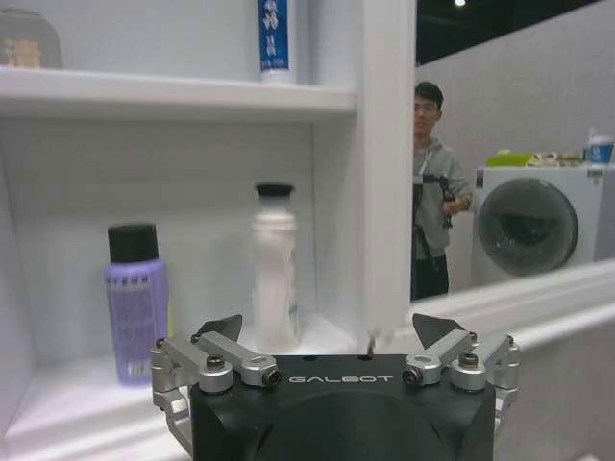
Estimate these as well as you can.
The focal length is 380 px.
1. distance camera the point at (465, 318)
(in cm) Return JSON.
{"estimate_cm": 38.1}
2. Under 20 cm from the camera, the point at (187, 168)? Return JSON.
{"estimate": false}
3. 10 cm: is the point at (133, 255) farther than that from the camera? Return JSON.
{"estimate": true}
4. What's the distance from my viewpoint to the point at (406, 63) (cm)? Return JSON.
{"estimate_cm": 31.5}
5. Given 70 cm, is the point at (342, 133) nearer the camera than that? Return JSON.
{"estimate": true}
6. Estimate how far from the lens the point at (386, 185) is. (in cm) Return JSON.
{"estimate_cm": 32.4}
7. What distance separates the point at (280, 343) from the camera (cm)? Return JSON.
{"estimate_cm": 34.2}
